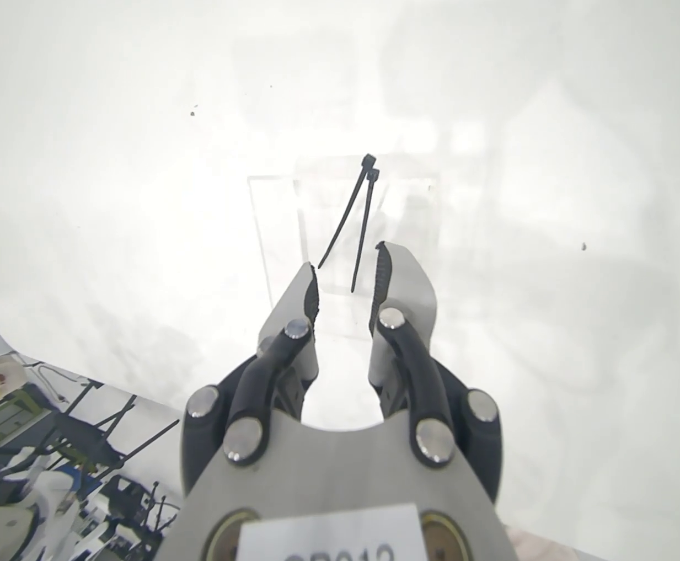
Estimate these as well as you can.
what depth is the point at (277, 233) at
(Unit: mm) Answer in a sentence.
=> It's about 180 mm away.
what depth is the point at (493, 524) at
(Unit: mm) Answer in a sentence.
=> It's about 57 mm away.
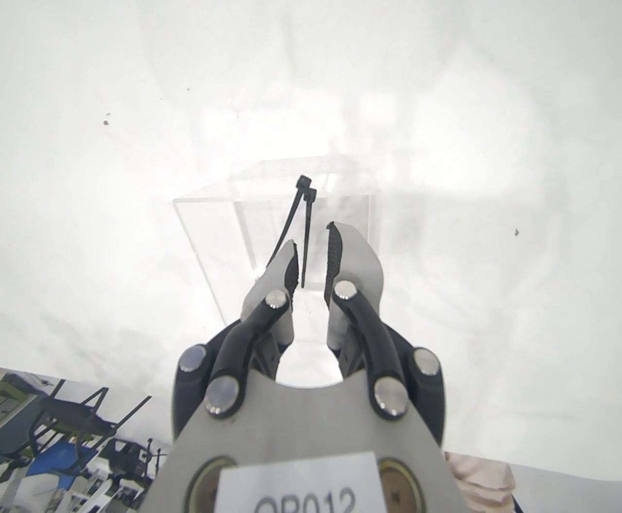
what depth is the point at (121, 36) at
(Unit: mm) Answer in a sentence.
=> It's about 103 mm away.
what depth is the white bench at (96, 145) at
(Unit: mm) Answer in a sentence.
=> It's about 135 mm away.
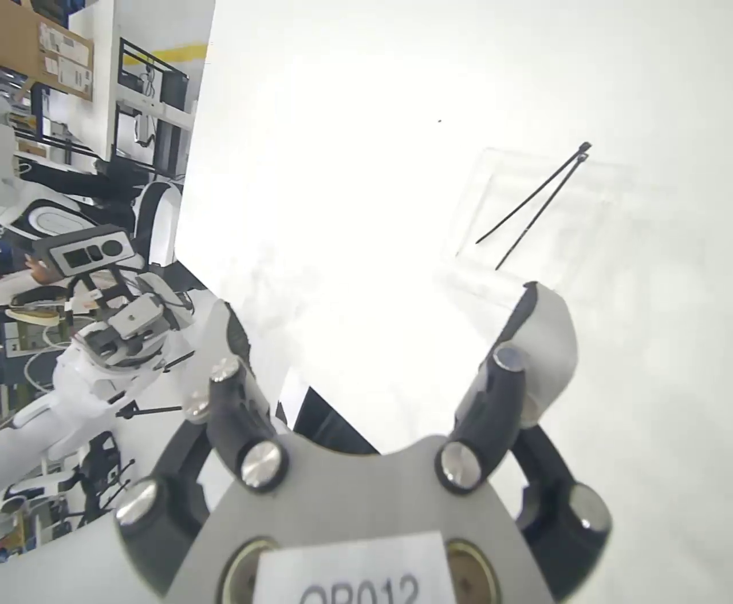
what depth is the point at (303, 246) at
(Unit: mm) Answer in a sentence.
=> It's about 368 mm away.
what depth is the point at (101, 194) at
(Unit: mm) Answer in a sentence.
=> It's about 1873 mm away.
